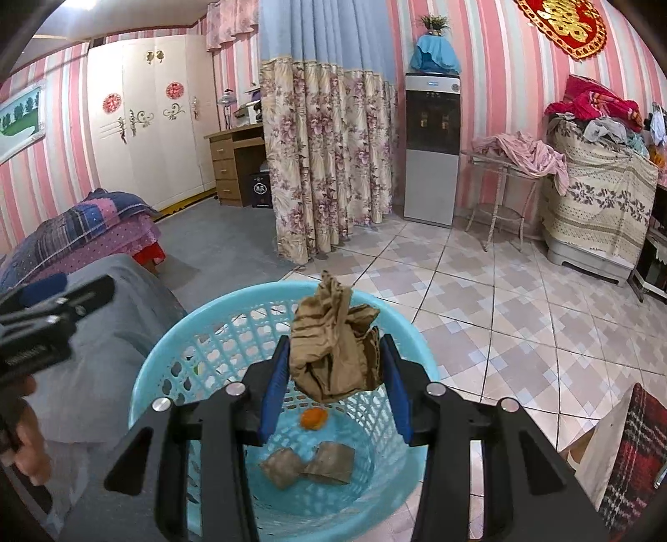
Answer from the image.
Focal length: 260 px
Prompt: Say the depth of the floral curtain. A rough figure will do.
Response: 1.08 m

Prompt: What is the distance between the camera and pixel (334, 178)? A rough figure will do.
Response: 1.15 m

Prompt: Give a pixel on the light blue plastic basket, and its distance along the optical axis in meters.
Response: (175, 334), 0.21 m

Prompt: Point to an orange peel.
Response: (314, 418)

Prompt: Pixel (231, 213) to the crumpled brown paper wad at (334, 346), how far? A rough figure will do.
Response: 2.27 m

